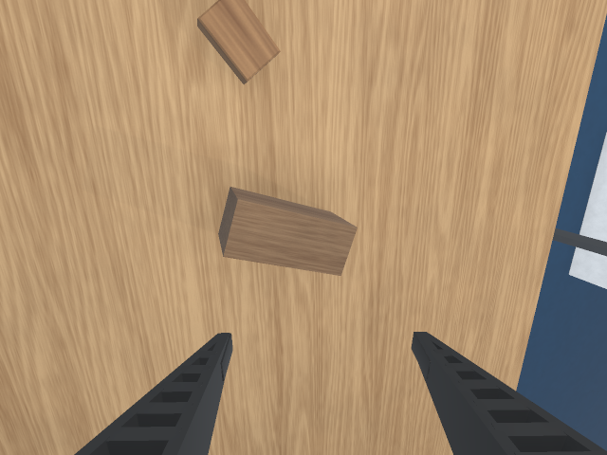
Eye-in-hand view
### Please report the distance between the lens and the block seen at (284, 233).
Its depth is about 179 mm.

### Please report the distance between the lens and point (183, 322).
Its depth is about 220 mm.

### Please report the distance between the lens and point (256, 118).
Its depth is about 197 mm.

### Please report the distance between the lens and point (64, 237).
Its depth is about 182 mm.

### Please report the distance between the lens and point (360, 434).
Its depth is about 315 mm.

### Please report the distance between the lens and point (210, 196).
Its depth is about 202 mm.

